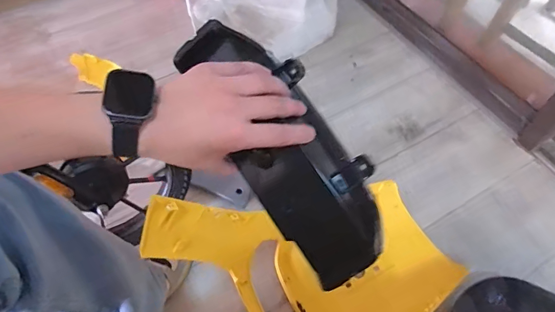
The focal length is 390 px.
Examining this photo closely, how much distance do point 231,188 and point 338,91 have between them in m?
0.428

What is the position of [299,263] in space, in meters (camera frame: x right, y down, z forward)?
(0.048, 0.236, 0.871)

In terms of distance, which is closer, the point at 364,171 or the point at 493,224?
the point at 364,171

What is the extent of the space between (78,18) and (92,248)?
1.097 m

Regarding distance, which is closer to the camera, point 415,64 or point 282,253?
point 282,253

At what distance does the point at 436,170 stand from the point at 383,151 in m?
0.140

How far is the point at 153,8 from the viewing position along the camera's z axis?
1409 mm

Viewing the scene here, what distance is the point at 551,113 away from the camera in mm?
962

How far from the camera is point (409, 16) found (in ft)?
4.416

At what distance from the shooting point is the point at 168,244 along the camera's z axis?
1.974ft

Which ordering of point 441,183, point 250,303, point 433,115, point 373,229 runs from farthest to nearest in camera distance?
point 433,115 > point 441,183 > point 250,303 > point 373,229

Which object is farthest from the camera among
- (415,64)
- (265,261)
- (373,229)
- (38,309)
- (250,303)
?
(415,64)

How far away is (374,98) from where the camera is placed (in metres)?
1.139

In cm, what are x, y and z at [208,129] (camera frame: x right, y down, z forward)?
(-5.8, -2.2, 33.1)

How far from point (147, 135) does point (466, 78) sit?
3.704 feet

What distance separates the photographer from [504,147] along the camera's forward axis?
103.5cm

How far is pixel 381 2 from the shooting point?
1348mm

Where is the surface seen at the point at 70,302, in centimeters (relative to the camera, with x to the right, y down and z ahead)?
(-29.3, 20.6, 55.8)

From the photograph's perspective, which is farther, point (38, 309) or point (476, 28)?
point (476, 28)

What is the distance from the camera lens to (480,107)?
112.8 centimetres

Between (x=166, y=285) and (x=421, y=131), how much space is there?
2.466ft

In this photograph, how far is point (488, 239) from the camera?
909 millimetres

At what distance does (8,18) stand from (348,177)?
1439mm
